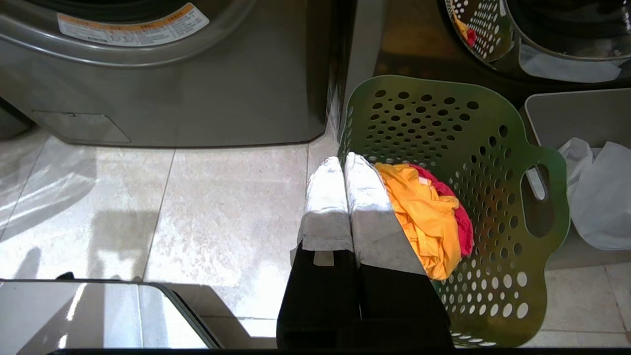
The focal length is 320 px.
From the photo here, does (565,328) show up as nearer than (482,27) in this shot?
No

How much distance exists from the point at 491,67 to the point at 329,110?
16.00 inches

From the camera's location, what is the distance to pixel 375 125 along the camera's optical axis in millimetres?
621

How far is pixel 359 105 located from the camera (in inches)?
21.50

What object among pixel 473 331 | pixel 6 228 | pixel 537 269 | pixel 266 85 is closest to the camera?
pixel 537 269

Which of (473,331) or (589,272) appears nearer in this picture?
(473,331)

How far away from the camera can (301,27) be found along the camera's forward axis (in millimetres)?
498

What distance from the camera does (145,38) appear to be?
0.53 meters

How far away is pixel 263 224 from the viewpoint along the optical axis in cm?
72.5

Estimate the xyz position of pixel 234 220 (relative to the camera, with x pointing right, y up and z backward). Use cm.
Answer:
(-18.9, -9.8, -72.7)

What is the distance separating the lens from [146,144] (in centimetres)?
76.6

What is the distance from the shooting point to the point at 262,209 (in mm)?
740

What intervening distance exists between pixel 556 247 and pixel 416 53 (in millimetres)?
338

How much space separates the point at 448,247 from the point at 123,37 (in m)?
0.65

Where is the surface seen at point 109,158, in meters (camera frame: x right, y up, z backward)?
(-0.520, 0.047, -0.787)

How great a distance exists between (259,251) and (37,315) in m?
0.37

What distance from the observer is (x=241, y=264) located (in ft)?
2.25

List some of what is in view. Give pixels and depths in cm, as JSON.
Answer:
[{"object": "grey bin", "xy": [577, 114], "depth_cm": 57.3}, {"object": "yellow garment", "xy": [424, 217], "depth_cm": 52.4}]
